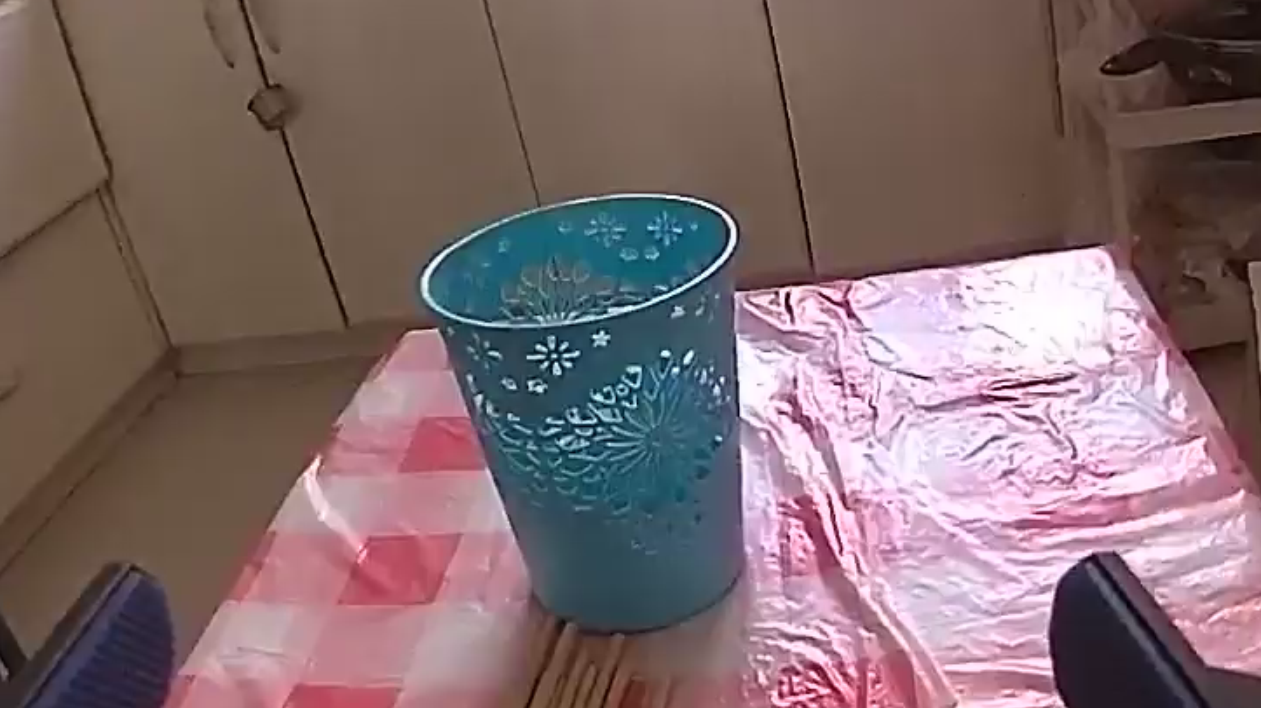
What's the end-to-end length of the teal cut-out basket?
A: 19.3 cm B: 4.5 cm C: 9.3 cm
A
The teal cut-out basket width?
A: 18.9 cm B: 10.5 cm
B
